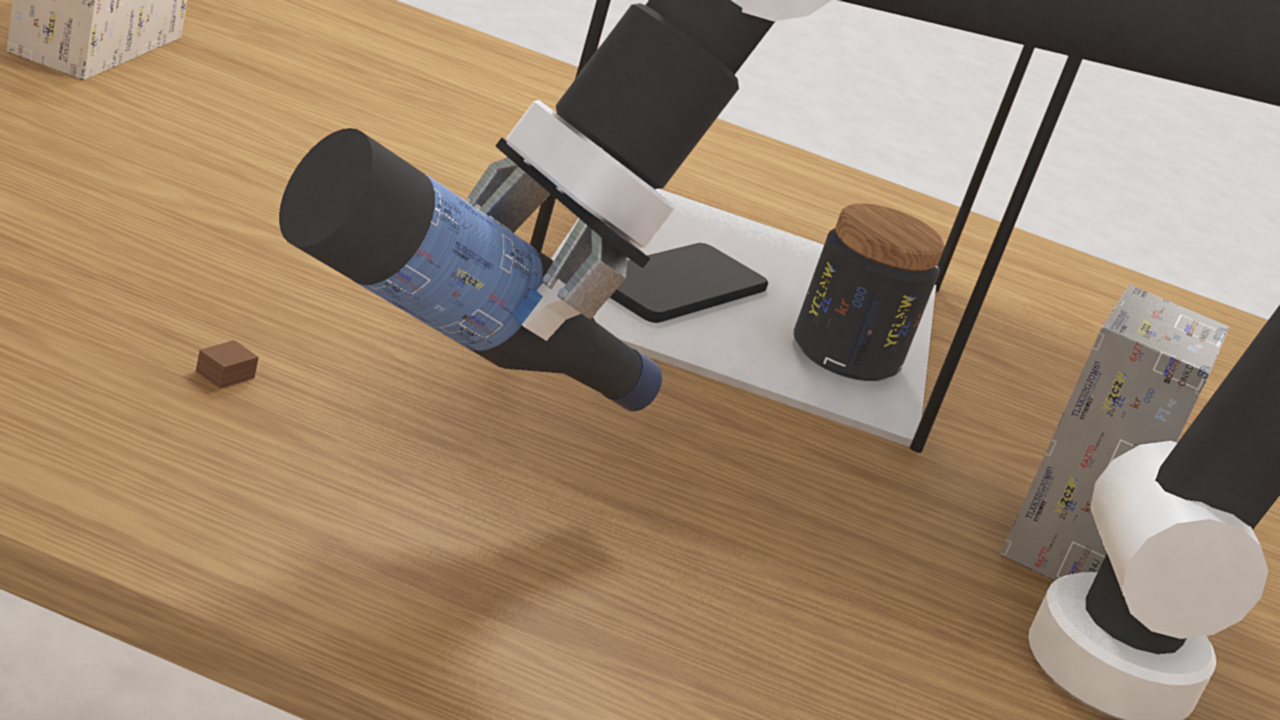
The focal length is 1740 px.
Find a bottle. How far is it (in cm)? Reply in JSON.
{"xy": [445, 264], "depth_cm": 80.0}
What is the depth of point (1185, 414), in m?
0.963
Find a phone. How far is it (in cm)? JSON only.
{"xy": [685, 283], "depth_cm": 122.3}
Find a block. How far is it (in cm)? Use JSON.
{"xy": [227, 364], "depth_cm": 95.6}
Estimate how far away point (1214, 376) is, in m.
1.384
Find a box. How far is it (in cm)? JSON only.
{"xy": [1110, 421], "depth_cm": 98.2}
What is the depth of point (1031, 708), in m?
0.904
